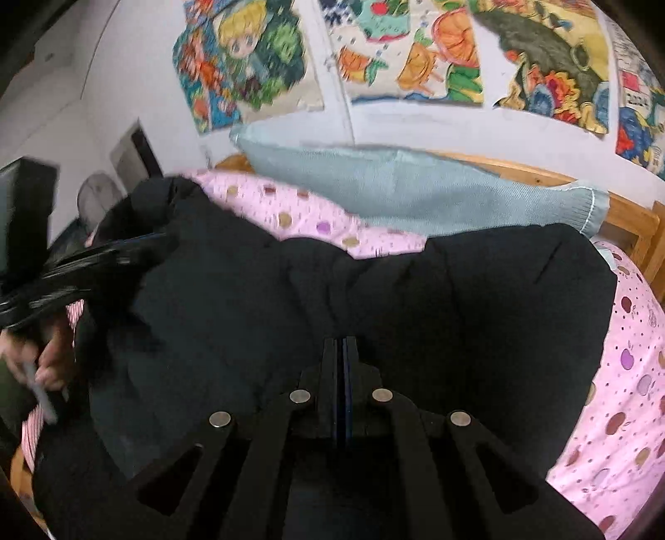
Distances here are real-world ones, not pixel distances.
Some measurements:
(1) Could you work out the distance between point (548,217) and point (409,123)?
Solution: 30 cm
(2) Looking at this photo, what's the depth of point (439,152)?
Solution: The camera is 39 cm from point (439,152).
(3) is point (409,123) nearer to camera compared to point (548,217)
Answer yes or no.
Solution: No.
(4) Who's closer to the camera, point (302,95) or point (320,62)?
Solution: It looks like point (320,62) is nearer.
